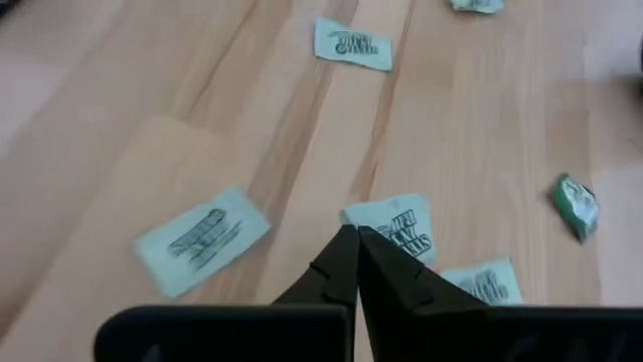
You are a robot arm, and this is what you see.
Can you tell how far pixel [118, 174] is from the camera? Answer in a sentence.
It's 16.9 cm away.
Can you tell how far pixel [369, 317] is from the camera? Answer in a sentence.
It's 8.8 cm away.
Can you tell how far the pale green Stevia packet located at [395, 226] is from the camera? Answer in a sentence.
It's 20.3 cm away.
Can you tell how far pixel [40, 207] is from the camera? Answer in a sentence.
It's 15.4 cm away.
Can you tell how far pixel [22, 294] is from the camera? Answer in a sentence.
It's 14.1 cm away.
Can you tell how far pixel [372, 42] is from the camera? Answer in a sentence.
It's 25.0 cm away.
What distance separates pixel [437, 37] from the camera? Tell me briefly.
Somewhere near 27.5 cm.
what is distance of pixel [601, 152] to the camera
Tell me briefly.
28.5 cm.
